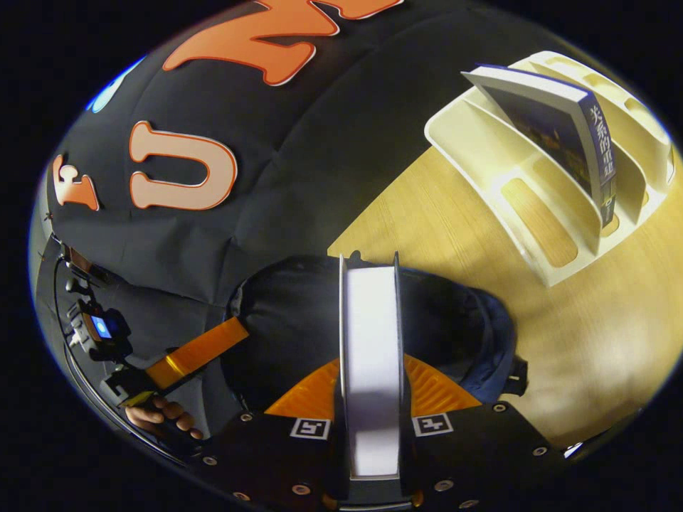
Report the depth difference of the point at (x=519, y=334) with respect to the point at (x=357, y=317). Around 129 millimetres.
Which has more distance from the camera: the cream bookshelf @ (x=545, y=235) or the white book @ (x=369, y=334)? The cream bookshelf.
Out of the point at (x=327, y=414) and the point at (x=361, y=119), which is closer in? The point at (x=327, y=414).
Is it the case that the point at (x=489, y=276) lies farther from the camera than the point at (x=217, y=166)? No.
So how far away from us is the point at (x=295, y=210) in this picture? Around 605 millimetres.
